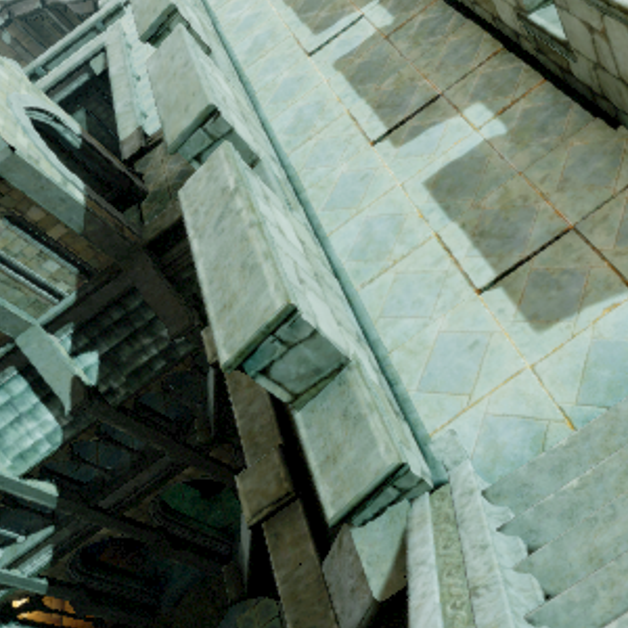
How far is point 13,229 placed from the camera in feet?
53.1

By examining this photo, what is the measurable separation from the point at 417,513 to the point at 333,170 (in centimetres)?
408

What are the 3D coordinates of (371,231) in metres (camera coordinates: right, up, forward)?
(0.59, 0.80, 6.34)

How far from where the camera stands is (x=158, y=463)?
2061 cm

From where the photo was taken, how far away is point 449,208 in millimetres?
5931

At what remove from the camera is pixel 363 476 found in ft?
14.1

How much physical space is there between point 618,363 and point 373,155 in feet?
12.0

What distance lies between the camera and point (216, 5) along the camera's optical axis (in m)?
11.8

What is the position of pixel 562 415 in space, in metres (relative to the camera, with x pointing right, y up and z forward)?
(1.67, -0.67, 4.27)

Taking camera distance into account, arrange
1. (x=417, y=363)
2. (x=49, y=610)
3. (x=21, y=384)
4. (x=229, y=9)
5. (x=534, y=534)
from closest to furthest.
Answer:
(x=534, y=534) < (x=417, y=363) < (x=229, y=9) < (x=21, y=384) < (x=49, y=610)

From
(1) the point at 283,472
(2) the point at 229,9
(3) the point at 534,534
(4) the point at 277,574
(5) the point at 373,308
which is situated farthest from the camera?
(2) the point at 229,9

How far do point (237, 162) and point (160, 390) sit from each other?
1406 centimetres

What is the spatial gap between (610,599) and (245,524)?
29.7ft

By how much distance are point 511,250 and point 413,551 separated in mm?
2513

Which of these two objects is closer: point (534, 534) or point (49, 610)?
point (534, 534)

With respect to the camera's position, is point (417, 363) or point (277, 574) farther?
point (277, 574)

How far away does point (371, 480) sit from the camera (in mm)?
4232

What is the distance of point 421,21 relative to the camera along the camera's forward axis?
7934 mm

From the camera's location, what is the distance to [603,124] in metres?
5.36

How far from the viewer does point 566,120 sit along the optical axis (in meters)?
5.69

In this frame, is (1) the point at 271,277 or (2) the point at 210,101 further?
(2) the point at 210,101

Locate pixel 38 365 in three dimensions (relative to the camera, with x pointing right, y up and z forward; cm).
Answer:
(-647, -118, 1786)

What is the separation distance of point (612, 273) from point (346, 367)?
206 centimetres
